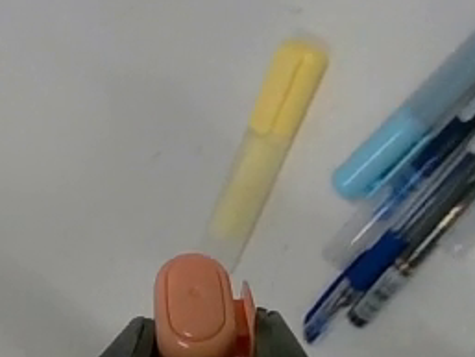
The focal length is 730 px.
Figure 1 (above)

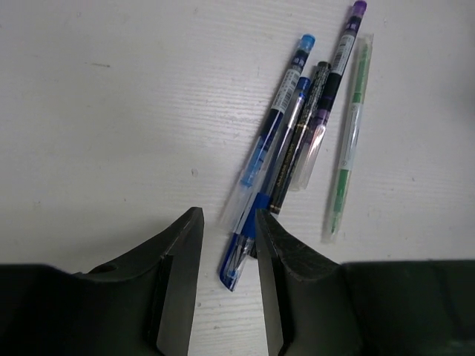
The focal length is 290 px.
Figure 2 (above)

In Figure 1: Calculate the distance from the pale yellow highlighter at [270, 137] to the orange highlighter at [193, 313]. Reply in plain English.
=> Somewhere around 8.7 inches.
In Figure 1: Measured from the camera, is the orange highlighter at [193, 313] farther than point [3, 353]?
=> no
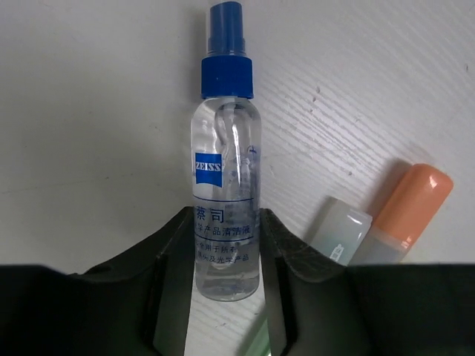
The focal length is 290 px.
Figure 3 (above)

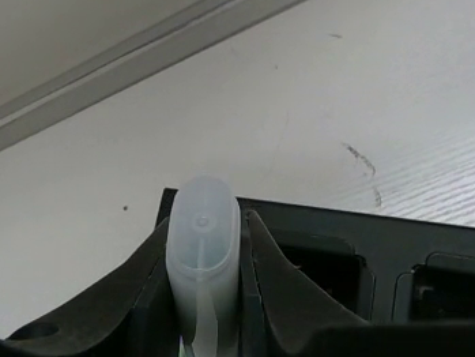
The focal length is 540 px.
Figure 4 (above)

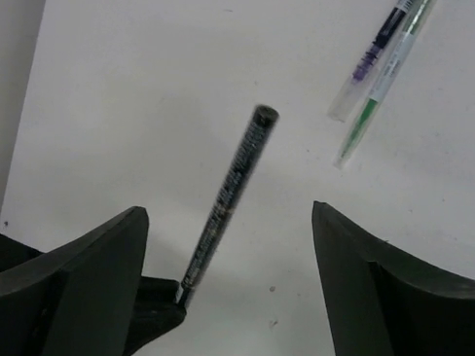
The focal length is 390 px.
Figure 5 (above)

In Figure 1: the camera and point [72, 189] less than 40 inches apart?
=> yes
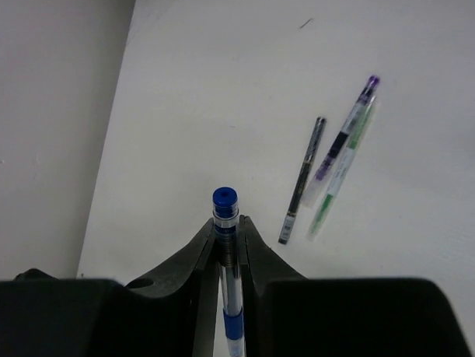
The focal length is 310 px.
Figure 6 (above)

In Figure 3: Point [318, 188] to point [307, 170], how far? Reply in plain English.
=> Roughly 0.5 inches.
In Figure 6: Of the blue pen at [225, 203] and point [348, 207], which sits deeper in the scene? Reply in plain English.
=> Point [348, 207] is further away.
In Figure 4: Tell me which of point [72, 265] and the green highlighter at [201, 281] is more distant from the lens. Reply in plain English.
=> I'd go with point [72, 265].
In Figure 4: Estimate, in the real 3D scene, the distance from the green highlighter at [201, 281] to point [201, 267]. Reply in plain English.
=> Approximately 0.1 inches.
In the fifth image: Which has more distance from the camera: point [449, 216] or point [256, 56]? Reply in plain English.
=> Point [256, 56] is more distant.
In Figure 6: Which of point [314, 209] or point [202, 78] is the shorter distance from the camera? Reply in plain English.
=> I'd say point [314, 209].
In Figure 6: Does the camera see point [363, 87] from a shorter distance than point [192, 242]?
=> no
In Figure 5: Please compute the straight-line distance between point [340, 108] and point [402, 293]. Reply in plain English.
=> About 9.1 inches, straight-line.
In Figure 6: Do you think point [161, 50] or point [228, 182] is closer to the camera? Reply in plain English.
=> point [228, 182]
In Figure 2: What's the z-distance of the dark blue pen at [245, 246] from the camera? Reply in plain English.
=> Around 7.4 inches.
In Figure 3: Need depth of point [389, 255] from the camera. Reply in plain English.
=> About 6.0 inches from the camera.
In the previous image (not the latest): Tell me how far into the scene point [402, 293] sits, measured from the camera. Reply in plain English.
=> Maybe 2.6 inches.
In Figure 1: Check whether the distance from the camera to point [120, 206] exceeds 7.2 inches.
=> yes
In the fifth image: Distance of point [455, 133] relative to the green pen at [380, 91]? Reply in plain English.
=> ~2.2 inches
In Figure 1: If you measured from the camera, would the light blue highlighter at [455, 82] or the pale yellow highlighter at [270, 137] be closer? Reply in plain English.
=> It's the light blue highlighter.
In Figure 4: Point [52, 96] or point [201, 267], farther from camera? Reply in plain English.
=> Point [52, 96], it's more distant.
